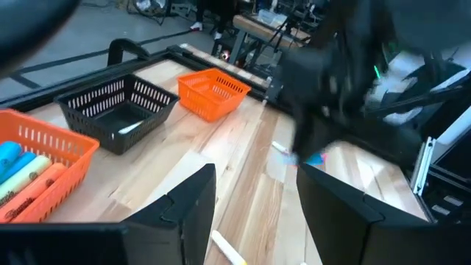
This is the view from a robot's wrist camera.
Viewing the camera frame through a mirror by mistake, on which side of the gripper would the blue marker at <28, 155> seem to be, left or right? Right
Which half, top or bottom, does the blue marker at <28, 155> occupy after the frame is given a three-quarter turn clockwise? Bottom
Once the photo is flipped left to right, which side of the frame holds the yellow marker at <28, 173>, left or right? Right
